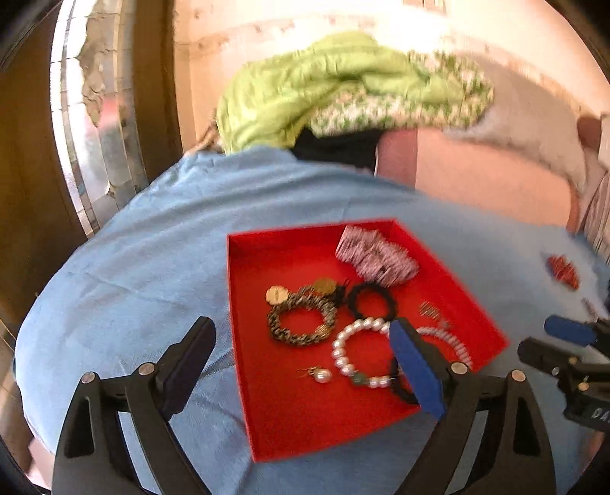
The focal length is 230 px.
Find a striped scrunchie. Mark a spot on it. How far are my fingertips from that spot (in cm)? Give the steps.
Where the fingertips would meet: pixel (303, 315), depth ≈ 13.1 cm
Striped scrunchie: pixel (376, 255), depth ≈ 25.6 cm
Forward = object depth - fingertip depth = 25.6 - 13.1 = 12.5 cm
Right of the fingertips ≈ 8.2 cm
Down from the fingertips ≈ -3.3 cm
Straight-line distance = √(forward² + right² + down²) = √(12.5² + 8.2² + (-3.3)²) = 15.3 cm
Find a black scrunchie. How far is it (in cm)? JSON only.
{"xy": [372, 301], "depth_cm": 24.0}
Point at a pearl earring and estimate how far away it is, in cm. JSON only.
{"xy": [322, 376], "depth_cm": 16.5}
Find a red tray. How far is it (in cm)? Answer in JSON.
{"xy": [244, 343], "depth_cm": 19.4}
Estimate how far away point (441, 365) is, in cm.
6.8
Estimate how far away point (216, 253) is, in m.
0.296
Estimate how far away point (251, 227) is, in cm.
34.3
